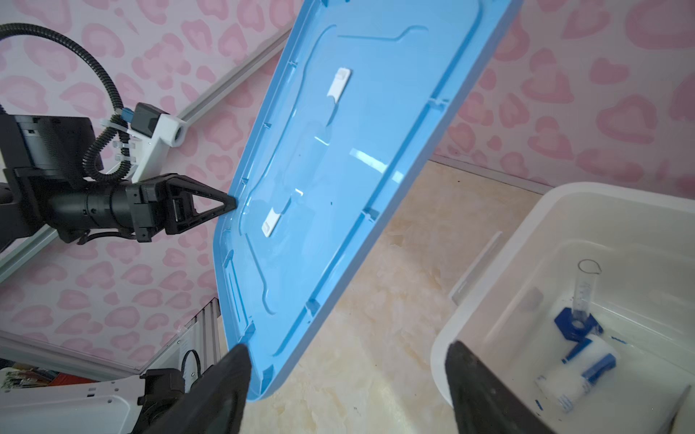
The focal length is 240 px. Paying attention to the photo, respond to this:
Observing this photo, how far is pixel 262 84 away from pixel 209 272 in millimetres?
520

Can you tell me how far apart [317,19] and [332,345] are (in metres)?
0.474

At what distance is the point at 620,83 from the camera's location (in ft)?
0.965

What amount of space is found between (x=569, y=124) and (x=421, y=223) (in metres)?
0.277

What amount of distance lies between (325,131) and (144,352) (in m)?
0.878

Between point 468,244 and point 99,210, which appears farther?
point 468,244

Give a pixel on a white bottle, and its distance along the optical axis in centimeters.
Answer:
(564, 379), 26.4 centimeters

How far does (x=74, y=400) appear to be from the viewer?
1.125 feet

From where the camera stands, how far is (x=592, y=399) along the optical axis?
0.265 metres

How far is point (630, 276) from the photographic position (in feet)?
0.824

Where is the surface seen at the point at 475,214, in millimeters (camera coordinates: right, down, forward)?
(255, -6, 477)

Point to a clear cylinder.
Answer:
(583,293)

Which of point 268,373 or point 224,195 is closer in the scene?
point 268,373

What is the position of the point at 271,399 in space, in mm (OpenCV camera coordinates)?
(-140, 321, 458)

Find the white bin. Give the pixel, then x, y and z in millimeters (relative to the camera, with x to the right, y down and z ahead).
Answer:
[620, 221], at (259, 4, 228)

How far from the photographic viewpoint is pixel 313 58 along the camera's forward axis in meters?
0.254

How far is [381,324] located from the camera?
0.438 metres

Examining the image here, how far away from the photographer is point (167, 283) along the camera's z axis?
67.6cm

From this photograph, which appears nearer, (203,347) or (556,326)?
(556,326)

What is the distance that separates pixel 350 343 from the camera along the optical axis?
447mm
